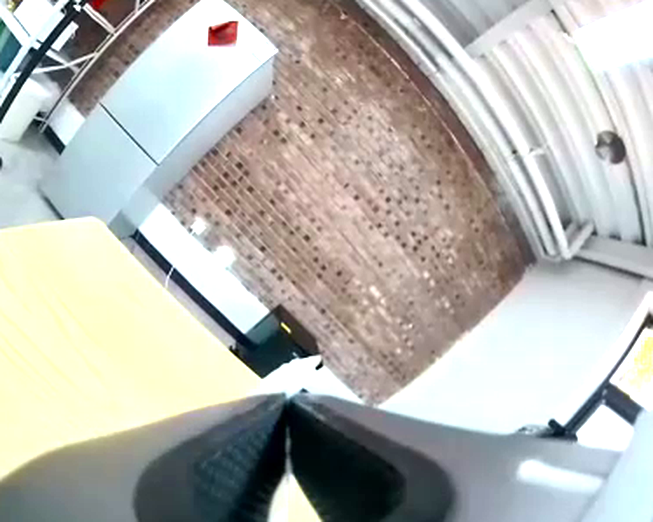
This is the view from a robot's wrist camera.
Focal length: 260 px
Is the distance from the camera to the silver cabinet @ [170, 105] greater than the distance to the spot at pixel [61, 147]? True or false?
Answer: False
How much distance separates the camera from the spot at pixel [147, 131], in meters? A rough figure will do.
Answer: 1.0
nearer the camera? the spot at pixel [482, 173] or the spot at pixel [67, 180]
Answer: spot at pixel [67, 180]
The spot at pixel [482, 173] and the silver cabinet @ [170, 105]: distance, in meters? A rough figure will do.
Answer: 2.3
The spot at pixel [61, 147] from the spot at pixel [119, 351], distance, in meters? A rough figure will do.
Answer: 2.4
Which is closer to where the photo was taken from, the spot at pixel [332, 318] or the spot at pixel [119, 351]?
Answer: spot at pixel [119, 351]
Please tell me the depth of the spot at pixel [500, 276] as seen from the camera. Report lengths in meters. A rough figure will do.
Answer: 2.3
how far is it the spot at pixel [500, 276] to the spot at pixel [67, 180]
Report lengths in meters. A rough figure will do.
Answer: 3.3
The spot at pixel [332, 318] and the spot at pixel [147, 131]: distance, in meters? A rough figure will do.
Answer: 1.8
